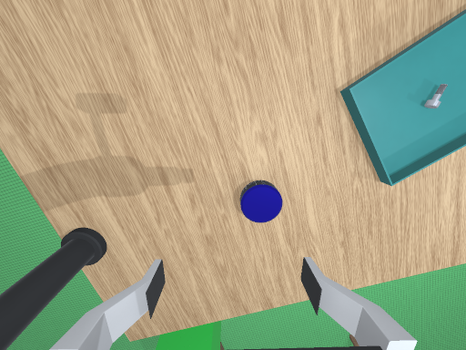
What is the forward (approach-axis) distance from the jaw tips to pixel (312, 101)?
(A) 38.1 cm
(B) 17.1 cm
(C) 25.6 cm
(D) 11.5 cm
C
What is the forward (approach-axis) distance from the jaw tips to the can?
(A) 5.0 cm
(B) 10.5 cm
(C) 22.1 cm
C
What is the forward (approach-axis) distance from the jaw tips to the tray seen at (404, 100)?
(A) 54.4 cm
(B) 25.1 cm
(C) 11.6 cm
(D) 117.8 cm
B
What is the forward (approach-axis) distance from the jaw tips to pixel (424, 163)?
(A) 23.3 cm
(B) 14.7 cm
A
